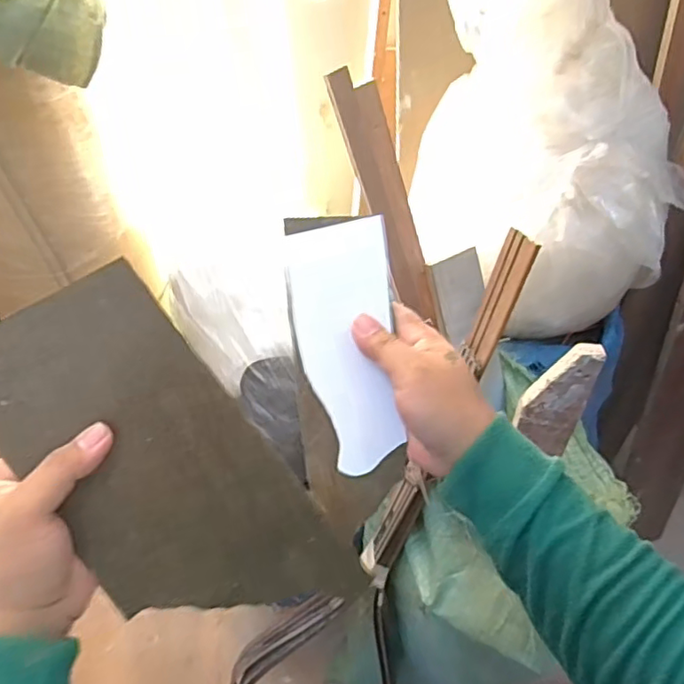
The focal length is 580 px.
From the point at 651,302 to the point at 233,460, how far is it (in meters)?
0.850

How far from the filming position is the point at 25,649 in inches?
12.80

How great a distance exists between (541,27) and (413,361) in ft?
1.704

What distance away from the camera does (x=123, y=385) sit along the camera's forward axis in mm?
371

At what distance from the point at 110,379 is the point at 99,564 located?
0.371ft

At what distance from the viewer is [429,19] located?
32.92 inches

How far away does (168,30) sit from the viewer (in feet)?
3.045

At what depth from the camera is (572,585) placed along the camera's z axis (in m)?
0.353

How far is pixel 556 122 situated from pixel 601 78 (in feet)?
0.236

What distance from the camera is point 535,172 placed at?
30.25 inches

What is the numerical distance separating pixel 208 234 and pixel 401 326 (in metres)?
0.790

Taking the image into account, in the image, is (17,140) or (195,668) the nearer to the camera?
(17,140)

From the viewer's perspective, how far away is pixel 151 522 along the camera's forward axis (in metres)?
0.380

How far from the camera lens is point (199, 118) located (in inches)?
40.22

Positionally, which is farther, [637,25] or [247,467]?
[637,25]

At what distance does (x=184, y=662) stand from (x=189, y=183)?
94.7 cm

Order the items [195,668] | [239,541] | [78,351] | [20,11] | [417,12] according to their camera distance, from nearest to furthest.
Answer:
[78,351] → [239,541] → [20,11] → [417,12] → [195,668]

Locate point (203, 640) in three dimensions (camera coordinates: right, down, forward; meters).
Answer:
(-0.282, 0.614, 1.237)

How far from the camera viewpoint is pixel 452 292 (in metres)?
0.787

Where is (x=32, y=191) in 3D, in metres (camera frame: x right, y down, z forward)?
(-0.403, -0.198, 0.786)

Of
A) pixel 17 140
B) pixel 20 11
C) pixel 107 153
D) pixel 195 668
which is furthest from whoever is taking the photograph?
pixel 195 668

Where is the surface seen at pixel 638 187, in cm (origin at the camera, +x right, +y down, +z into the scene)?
(35.8, -18.6, 67.6)

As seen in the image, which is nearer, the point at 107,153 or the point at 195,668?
the point at 107,153
